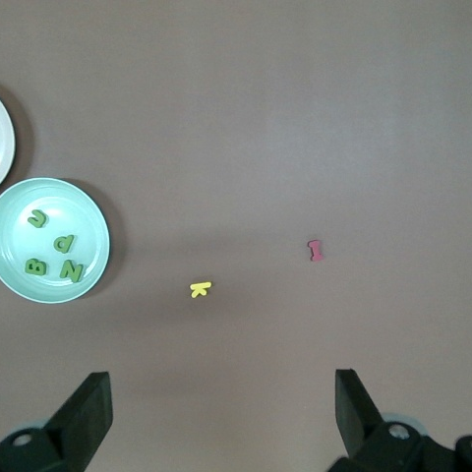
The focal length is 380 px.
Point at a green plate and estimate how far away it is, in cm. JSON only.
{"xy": [46, 233], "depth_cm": 60.7}
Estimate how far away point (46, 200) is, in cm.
59.9
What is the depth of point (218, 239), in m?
0.610
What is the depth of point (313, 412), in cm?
64.4
